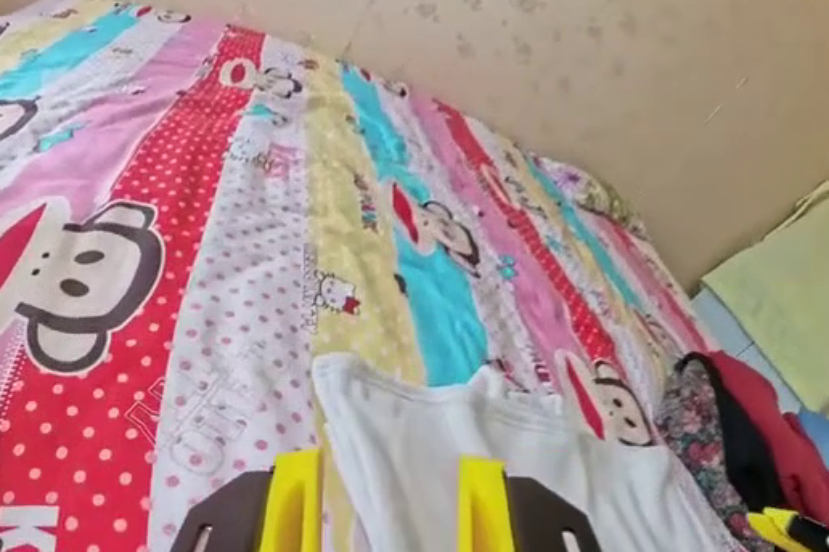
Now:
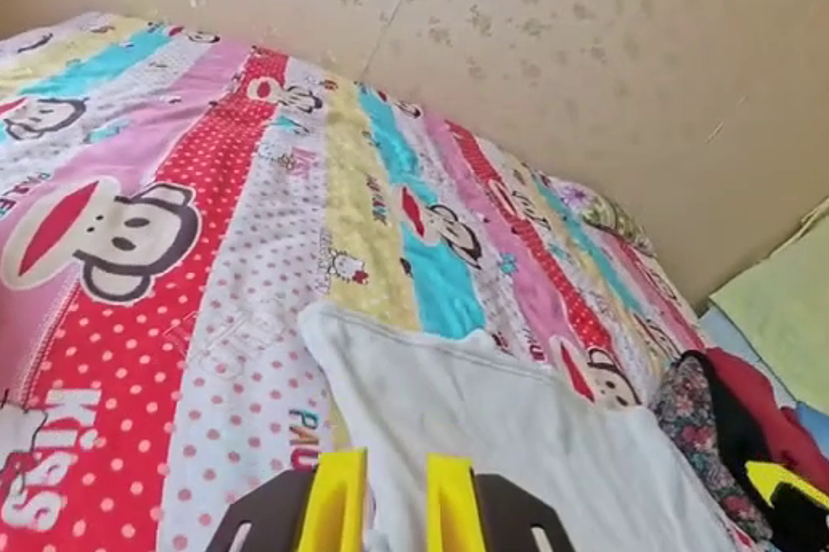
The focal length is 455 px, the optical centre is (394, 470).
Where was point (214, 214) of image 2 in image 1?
[180, 238]
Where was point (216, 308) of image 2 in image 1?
[186, 371]
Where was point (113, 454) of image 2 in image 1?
out of view
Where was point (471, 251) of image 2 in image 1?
[468, 256]
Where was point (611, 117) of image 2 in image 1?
[606, 97]
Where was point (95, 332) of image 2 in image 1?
[45, 420]
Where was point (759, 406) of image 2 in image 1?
[767, 422]
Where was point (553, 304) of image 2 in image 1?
[555, 310]
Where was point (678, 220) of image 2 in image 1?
[672, 202]
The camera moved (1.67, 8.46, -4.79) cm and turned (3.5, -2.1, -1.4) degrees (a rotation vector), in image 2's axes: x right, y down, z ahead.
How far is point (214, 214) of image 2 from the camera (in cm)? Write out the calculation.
Match in image 1: (180, 238)
Lens distortion: too large to triangulate
Depth by eye ≈ 43.3 cm
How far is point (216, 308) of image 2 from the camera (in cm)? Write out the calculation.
Match in image 1: (186, 371)
Lens distortion: too large to triangulate
Depth by eye ≈ 36.4 cm
